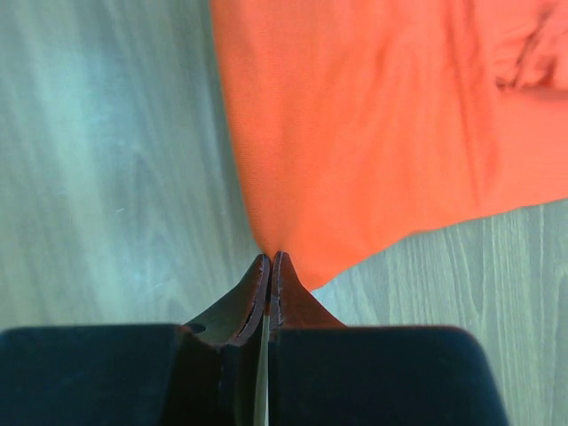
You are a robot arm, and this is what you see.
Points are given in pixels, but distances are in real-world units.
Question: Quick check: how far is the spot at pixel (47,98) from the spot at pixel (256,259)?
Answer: Somewhere around 0.161 metres.

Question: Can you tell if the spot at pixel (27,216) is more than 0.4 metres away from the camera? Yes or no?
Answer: No

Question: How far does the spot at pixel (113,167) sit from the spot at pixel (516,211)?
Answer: Roughly 0.273 metres.

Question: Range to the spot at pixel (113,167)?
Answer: I'd say 0.205 metres.

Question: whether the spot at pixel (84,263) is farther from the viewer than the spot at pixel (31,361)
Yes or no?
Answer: Yes

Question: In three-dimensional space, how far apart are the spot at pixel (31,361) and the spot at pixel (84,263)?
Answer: Just about 0.201 metres.

